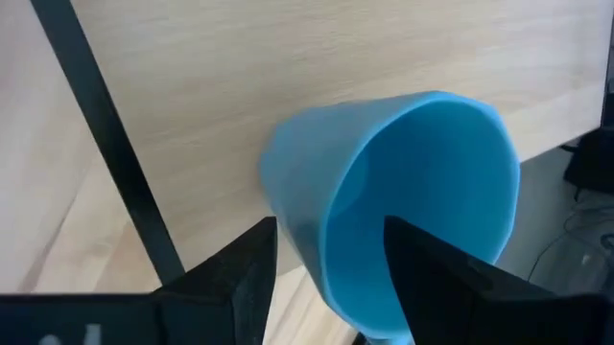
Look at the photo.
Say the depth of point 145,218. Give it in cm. About 15.8 cm.
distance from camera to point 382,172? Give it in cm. Close to 17.0 cm.
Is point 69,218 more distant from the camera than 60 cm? nope
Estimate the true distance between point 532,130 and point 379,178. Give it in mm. Around 187 mm, point to point.
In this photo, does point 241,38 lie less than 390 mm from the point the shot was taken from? yep
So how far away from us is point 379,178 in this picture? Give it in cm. 17.2 cm.
